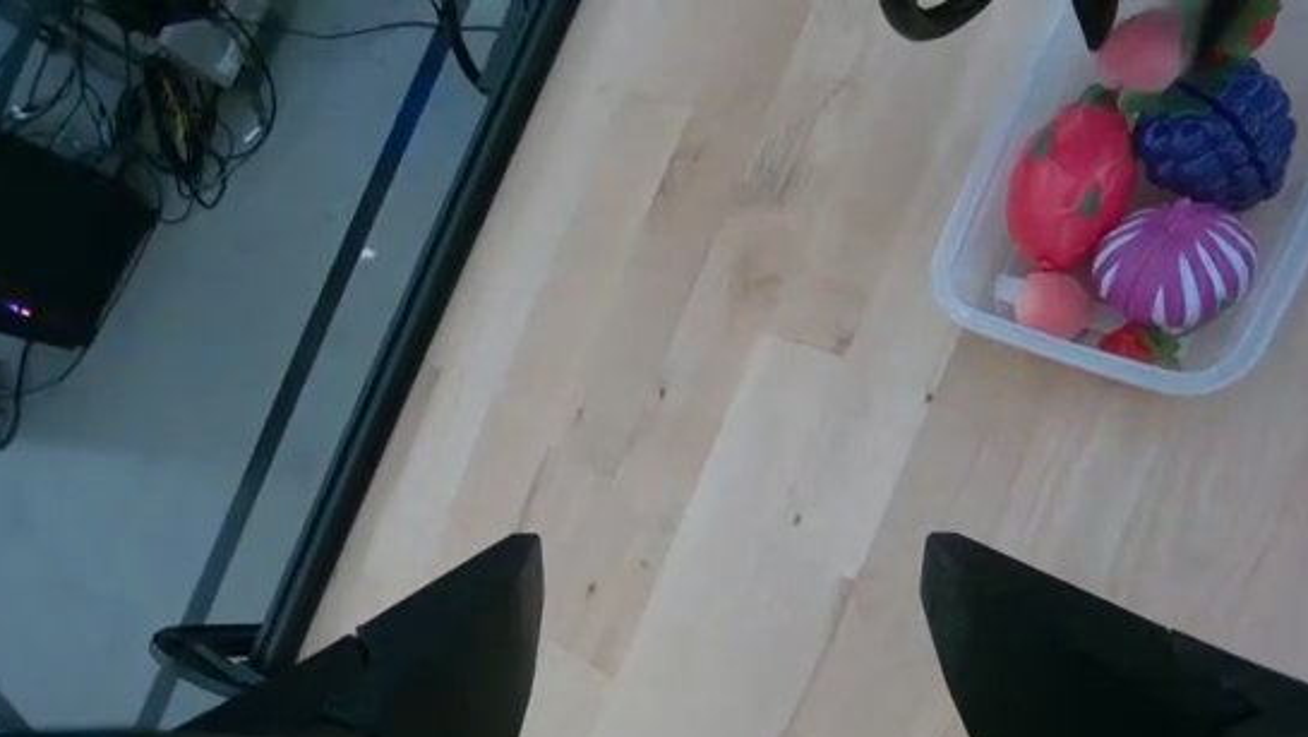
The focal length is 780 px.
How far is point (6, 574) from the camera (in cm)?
212.0
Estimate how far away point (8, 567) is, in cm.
212.3
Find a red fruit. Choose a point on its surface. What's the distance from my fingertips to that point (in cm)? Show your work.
Where the fingertips would meet: at (740, 575), depth ≈ 11.0 cm
Red fruit: at (1076, 169), depth ≈ 31.0 cm
Ahead = object depth − fingertip depth = 31.0 − 11.0 = 20.0 cm
Right of the fingertips ≈ 15.4 cm
Down from the fingertips ≈ -12.8 cm
Distance = √(ahead² + right² + down²) = √(20.0² + 15.4² + (-12.8)²) = 28.3 cm
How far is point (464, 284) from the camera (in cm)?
49.0
